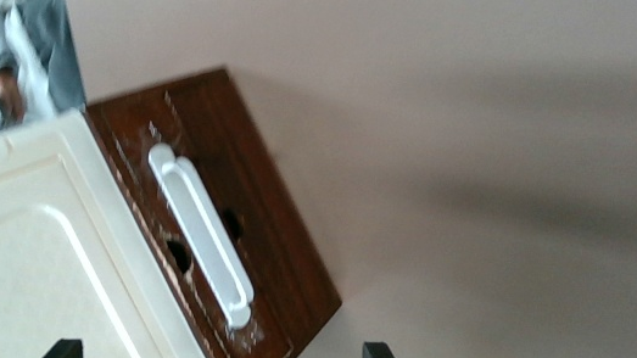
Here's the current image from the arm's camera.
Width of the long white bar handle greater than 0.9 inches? yes
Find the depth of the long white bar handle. Roughly 19.1 inches.
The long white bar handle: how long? Roughly 8.2 inches at its longest.
